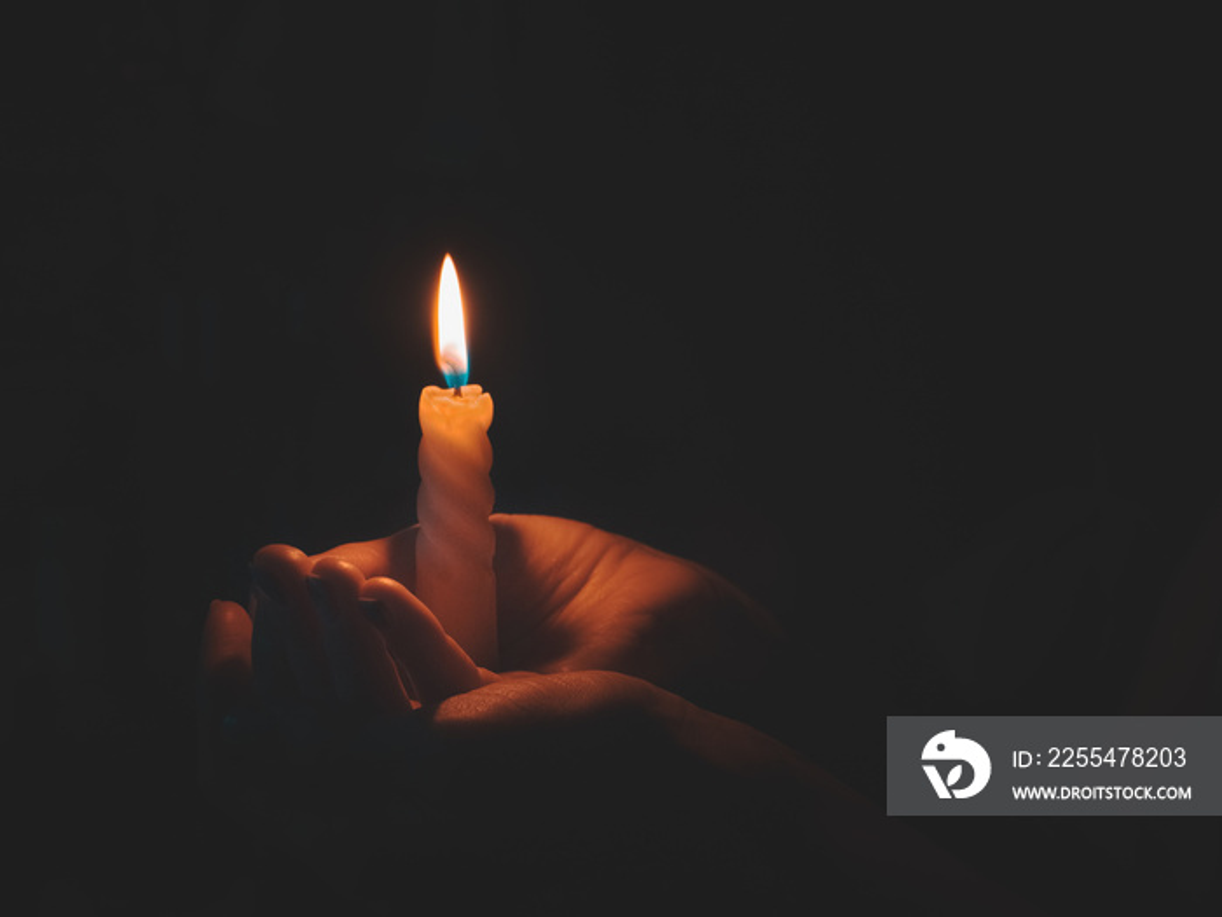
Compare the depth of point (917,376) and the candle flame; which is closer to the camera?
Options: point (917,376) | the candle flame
the candle flame
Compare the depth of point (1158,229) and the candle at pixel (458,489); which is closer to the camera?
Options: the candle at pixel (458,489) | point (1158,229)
the candle at pixel (458,489)
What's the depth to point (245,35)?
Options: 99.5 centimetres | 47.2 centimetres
47.2 centimetres
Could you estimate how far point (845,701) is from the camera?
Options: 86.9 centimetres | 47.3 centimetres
47.3 centimetres
